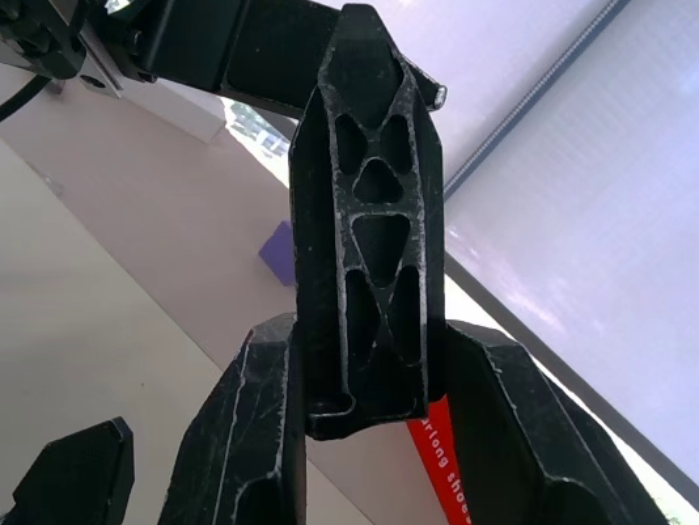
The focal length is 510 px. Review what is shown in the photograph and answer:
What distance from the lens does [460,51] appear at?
0.87m

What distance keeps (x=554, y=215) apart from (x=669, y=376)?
0.34 meters

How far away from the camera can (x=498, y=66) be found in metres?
0.86

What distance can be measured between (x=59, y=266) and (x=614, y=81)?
2.760ft

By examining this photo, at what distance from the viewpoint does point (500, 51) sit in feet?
2.81

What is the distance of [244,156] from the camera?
755mm

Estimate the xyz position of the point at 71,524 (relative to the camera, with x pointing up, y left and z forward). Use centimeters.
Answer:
(-6.0, 6.4, 11.3)

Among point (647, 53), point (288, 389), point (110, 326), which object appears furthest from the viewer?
point (647, 53)

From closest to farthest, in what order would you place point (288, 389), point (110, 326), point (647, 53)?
point (288, 389), point (110, 326), point (647, 53)

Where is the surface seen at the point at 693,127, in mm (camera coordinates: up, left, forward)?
(211, -536, 806)

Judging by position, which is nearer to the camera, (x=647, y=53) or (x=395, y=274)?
(x=395, y=274)

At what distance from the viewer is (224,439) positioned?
6.3 centimetres

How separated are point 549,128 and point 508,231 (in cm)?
18.0

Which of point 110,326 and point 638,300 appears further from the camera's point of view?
point 638,300

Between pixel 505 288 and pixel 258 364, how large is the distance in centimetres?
88.7

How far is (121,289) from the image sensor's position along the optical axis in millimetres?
361

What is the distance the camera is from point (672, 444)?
2.901ft

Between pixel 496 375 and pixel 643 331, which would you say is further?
pixel 643 331

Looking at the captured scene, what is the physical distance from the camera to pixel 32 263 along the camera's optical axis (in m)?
0.32

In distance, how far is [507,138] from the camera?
0.88 meters

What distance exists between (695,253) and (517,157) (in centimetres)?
32.2

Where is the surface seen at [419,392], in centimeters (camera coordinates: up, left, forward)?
(-2.2, -1.2, 8.6)

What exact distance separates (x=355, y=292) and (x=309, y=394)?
0.02 meters
